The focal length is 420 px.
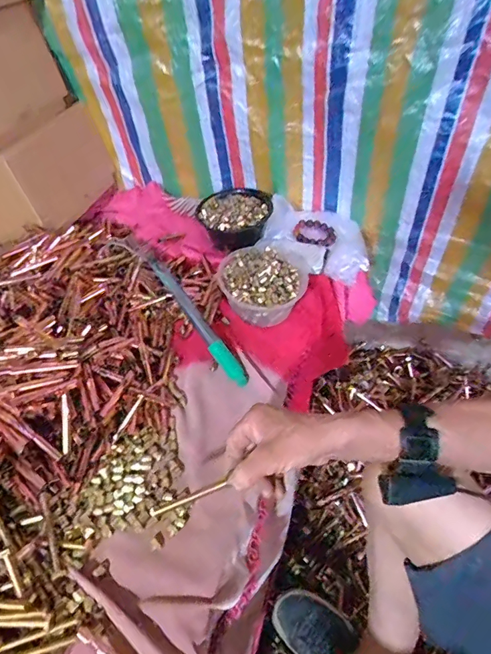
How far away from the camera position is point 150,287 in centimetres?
78.5

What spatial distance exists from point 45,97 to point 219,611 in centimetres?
104.7

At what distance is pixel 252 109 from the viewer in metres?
0.84

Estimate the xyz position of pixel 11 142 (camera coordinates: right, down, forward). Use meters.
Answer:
(-0.532, -0.418, 0.950)

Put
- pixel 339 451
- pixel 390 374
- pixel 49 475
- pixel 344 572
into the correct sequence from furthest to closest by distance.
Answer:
pixel 390 374, pixel 344 572, pixel 49 475, pixel 339 451

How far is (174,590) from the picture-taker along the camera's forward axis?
1.622ft

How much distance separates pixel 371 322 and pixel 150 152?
719 mm

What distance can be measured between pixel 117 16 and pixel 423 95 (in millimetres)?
566

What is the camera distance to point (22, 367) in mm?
589

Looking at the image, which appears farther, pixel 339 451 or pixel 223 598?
pixel 223 598

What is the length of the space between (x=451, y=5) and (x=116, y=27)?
577 mm

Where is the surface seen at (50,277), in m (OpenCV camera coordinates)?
(-0.345, -0.088, 0.741)

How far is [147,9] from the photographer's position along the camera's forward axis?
74.8cm

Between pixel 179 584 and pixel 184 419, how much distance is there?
219mm

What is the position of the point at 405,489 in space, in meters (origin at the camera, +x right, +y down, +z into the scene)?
(0.161, 0.164, 0.422)

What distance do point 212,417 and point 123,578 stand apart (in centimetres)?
23.5

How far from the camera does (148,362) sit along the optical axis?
2.295ft

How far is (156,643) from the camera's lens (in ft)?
1.47

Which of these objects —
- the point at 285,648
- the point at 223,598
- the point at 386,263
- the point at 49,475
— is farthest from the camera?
the point at 386,263

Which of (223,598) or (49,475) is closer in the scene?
(223,598)

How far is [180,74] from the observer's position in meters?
0.82

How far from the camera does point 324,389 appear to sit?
1056 mm

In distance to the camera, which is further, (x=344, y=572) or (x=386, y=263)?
(x=386, y=263)
